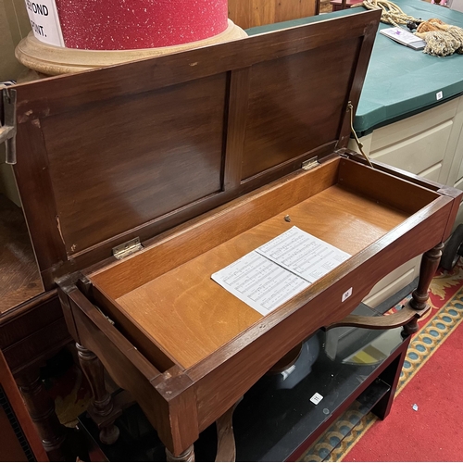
Relative to the camera, the sheet music near [280, 269] sits at a depth of 1.69 metres.
The camera depth at the lift up lid near [179, 133] is 1.55 metres.
The brass hinge near [127, 248] appears at a camera distance of 1.59 metres.
In the real scene, the lift up lid near [179, 133] and the surface at [84, 293] are separated by 0.40 metres, point to point.
The camera is separated from the turned wooden leg near [98, 394] by 1.65 metres.
